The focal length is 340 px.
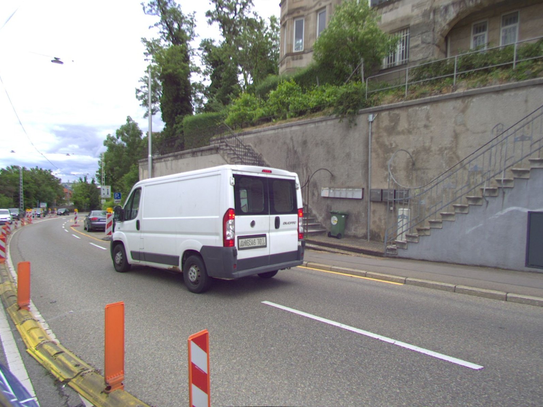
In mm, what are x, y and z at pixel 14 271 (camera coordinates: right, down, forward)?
(-5851, 1515, 7636)

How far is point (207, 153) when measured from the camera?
52.5 ft

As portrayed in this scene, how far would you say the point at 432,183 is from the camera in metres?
9.63

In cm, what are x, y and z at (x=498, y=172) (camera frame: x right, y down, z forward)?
(563, -75, 846)

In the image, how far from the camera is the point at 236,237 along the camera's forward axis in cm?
512

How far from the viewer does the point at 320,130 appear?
12493 millimetres

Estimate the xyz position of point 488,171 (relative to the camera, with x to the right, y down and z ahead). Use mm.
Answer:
(5446, -779, 8546)

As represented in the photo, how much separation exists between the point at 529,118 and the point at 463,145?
1.47 metres

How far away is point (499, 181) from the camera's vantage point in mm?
7157

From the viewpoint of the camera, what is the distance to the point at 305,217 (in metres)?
5.54

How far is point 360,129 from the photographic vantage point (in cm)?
1119

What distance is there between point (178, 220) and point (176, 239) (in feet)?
1.12

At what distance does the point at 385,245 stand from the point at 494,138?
12.5 ft

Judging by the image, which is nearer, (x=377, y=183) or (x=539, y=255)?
(x=539, y=255)

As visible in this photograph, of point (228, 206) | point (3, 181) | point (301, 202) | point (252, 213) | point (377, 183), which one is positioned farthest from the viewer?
point (3, 181)

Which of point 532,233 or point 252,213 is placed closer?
point 252,213

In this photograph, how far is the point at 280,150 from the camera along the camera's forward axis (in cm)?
1420

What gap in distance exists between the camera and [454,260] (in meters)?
7.81

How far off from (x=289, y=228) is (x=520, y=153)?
257 inches

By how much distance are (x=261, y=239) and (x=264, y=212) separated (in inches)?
15.1

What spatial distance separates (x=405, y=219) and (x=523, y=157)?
10.4 ft

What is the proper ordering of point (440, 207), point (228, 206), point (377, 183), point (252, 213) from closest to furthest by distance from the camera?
point (252, 213) → point (228, 206) → point (440, 207) → point (377, 183)

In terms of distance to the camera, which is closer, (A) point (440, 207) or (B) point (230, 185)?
(B) point (230, 185)
